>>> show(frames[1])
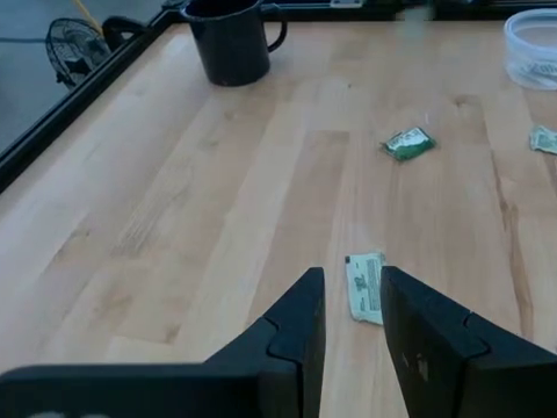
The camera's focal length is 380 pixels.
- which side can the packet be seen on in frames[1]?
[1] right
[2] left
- 1
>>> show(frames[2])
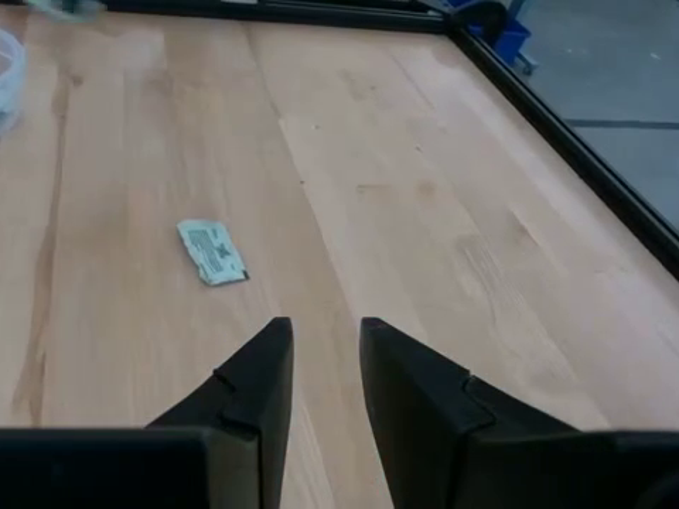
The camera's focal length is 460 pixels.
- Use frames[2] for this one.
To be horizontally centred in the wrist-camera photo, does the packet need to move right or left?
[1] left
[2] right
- 2
